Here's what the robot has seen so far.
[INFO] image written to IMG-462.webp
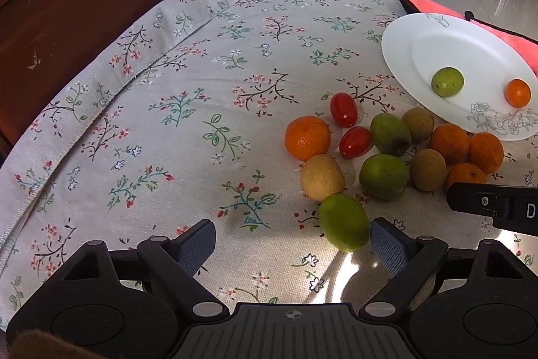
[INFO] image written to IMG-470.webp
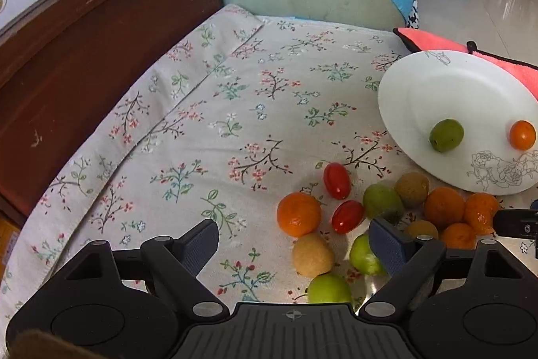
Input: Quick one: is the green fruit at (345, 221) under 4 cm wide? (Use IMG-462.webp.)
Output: yes
